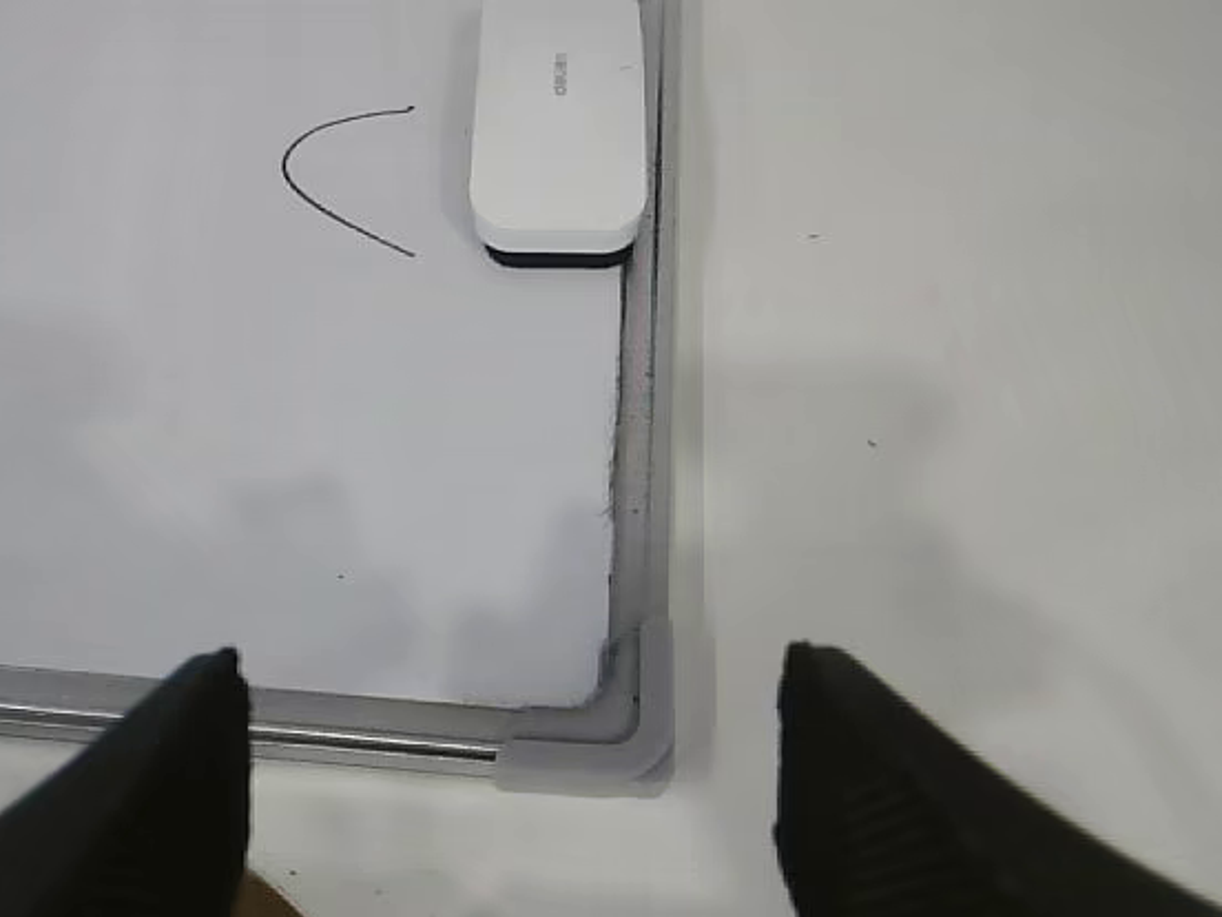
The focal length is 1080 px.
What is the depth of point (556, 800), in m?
0.312
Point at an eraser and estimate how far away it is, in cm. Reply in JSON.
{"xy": [563, 122], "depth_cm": 43.2}
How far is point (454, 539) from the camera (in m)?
0.344
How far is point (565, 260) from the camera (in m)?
0.401
